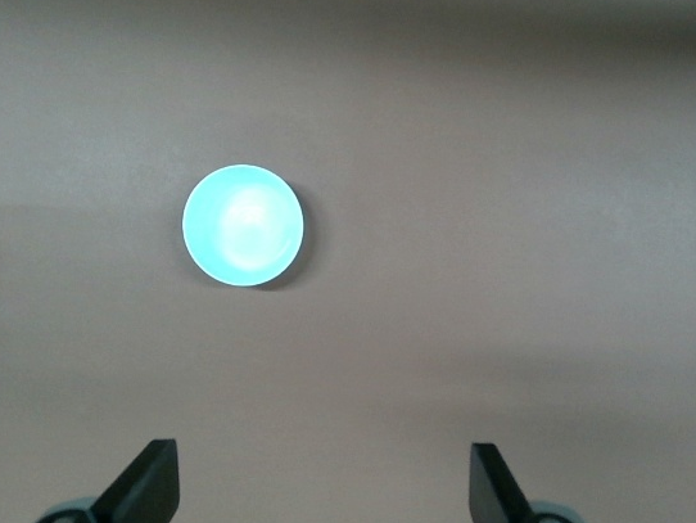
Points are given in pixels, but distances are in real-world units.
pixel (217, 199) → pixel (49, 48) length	9.7 inches
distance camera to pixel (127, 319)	21.4 inches
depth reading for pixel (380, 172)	21.1 inches
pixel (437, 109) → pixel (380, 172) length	3.6 inches
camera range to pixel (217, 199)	20.6 inches
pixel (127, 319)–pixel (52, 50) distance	11.7 inches
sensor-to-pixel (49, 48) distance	21.2 inches
